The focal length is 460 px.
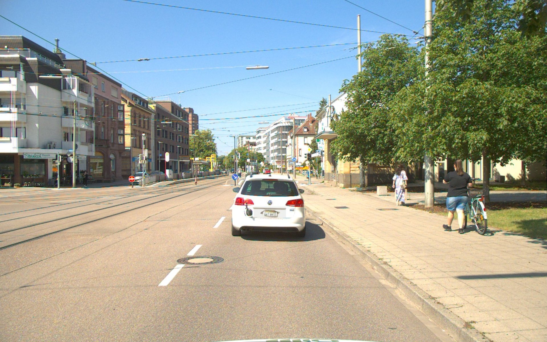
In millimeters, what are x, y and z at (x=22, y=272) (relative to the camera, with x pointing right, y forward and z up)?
(-4041, 7285, -1578)

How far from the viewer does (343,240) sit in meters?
10.5

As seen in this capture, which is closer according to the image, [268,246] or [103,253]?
[103,253]

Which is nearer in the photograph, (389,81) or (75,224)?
(75,224)

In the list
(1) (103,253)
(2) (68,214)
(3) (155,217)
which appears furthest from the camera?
(2) (68,214)

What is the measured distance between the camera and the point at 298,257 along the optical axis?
833 centimetres

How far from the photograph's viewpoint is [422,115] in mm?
18565

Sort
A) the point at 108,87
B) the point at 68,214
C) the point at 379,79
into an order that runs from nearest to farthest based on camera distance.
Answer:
the point at 68,214
the point at 379,79
the point at 108,87

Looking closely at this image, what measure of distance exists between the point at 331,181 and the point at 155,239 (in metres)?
32.8

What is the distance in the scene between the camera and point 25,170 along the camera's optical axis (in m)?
47.3

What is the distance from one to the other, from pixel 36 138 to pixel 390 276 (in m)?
47.9

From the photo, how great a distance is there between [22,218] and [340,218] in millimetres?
11271

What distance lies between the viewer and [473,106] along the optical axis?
16.2 metres

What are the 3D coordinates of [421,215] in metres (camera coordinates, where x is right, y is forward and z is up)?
(4.49, 14.42, -1.41)

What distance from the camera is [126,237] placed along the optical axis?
36.5ft

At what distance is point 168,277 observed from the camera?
685 centimetres

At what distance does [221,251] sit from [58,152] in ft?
147

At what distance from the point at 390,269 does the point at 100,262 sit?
4.80m

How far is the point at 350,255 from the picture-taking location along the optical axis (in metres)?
8.51

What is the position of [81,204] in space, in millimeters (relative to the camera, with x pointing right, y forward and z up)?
(-9964, 23290, -1736)

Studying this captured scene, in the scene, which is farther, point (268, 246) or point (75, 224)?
point (75, 224)

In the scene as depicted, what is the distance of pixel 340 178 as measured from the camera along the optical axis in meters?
37.3

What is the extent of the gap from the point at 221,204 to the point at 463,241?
1364 centimetres
